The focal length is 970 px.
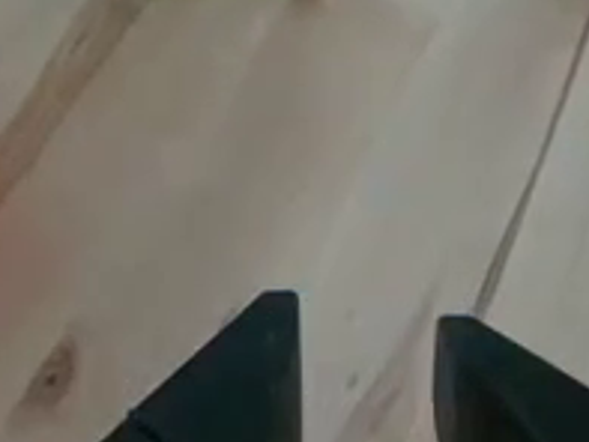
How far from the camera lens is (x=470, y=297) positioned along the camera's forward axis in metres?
0.245

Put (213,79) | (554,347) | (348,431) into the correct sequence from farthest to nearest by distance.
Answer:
(213,79)
(554,347)
(348,431)

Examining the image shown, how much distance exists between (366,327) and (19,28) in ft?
0.414

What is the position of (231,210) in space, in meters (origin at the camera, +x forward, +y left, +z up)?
(0.246, 0.016, 0.003)

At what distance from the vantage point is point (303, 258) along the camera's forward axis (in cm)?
24.2

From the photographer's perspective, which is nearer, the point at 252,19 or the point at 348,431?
the point at 348,431

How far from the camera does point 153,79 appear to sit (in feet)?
0.866

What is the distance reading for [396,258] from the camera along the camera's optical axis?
247mm

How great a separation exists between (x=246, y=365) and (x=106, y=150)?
16.8cm

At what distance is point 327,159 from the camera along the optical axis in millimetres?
259

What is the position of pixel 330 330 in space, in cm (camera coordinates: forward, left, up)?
(23.3, -0.8, -2.6)

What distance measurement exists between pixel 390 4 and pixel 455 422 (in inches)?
8.53

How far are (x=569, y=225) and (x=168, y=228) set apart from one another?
0.107 metres

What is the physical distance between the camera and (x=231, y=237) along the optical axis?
0.794ft

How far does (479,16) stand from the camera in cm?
29.8

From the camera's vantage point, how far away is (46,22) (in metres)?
0.269

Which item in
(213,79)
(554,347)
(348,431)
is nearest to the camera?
(348,431)

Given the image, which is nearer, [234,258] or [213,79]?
[234,258]

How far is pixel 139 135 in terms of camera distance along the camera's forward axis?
9.98 inches

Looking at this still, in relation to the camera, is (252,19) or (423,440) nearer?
(423,440)

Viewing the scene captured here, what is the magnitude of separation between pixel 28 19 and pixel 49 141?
43 mm

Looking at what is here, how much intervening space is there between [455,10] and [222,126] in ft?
0.288

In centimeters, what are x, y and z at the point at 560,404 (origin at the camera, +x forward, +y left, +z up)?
(8.2, -2.2, -1.5)
